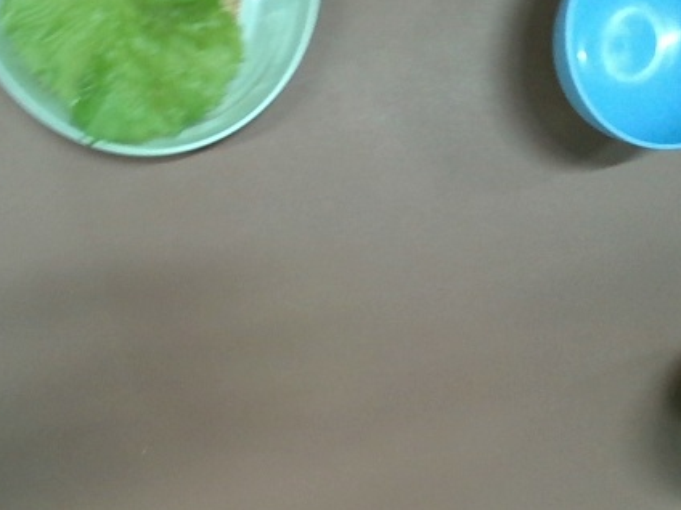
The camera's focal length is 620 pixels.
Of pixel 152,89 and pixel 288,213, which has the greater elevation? Pixel 152,89.
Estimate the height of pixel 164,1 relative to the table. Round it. Roughly 4 centimeters.
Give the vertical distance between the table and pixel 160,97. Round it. Roughly 3 centimeters.
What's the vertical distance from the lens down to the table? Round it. Roughly 41 centimeters.
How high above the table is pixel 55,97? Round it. Roughly 2 centimeters.
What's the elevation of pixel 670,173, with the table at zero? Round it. Roughly 0 centimeters.
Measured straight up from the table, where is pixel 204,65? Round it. Roughly 3 centimeters.
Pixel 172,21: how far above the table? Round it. Roughly 3 centimeters.
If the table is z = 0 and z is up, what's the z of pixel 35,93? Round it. Roughly 2 centimeters.
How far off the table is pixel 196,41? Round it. Roughly 3 centimeters.
